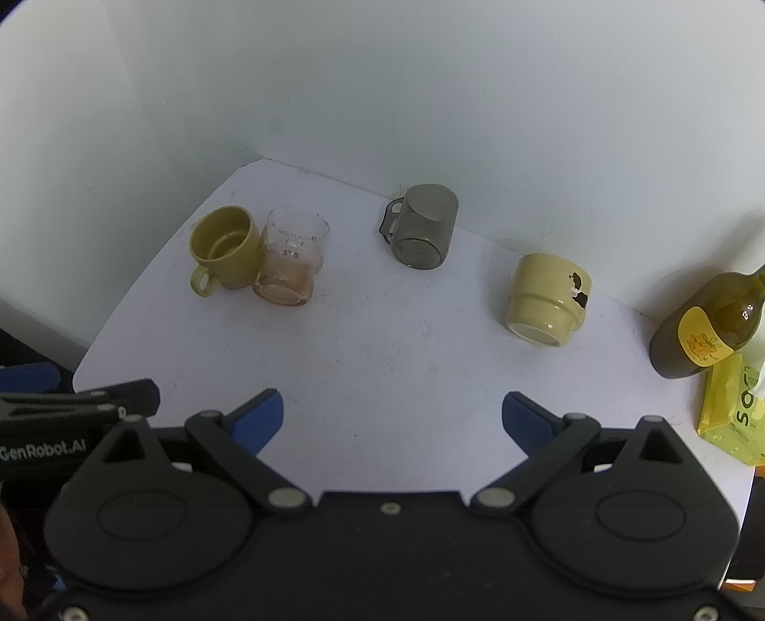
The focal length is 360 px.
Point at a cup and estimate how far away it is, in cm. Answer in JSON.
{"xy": [224, 242], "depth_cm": 42.3}
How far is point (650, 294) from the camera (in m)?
0.373
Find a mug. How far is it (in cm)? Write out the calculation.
Position in the image: (402, 231)
Endpoints: (407, 265), (428, 184)
Apparent size = sqrt((428 - 407)**2 + (265 - 184)**2) = 84 px
Actual size ~ 9.9 cm
Distance from the camera = focal length * actual size / apparent size = 360 * 9.9 / 84 = 42.4 cm
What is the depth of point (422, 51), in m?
0.274
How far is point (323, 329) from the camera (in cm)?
39.9
